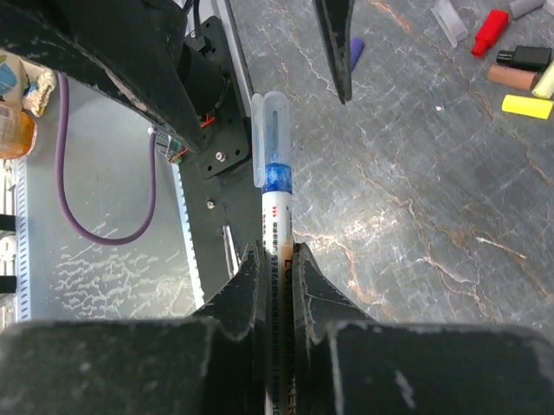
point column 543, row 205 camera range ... 25.2 cm
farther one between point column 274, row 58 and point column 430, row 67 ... Point column 274, row 58
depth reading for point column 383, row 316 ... 29.8 cm
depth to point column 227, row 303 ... 8.7 cm
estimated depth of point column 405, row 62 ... 32.3 cm
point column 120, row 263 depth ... 48.2 cm
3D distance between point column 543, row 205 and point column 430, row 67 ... 14.1 cm
